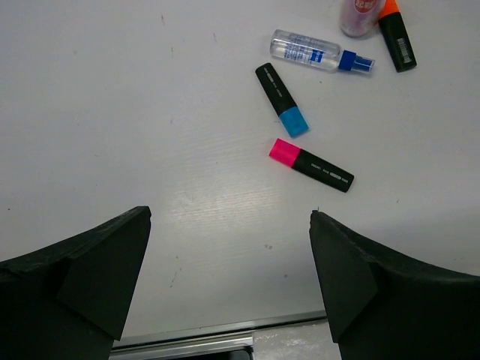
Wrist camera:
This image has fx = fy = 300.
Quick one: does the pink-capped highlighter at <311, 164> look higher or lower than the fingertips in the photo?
In the photo, the pink-capped highlighter at <311, 164> appears higher than the fingertips.
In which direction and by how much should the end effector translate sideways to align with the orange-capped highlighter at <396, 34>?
That's 19.9 centimetres to the right.
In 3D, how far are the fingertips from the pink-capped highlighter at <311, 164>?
Something like 23.0 centimetres.
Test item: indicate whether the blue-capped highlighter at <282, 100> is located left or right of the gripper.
I'd say right.
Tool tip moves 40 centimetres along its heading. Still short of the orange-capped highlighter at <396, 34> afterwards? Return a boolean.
false
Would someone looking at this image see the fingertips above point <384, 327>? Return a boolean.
True.
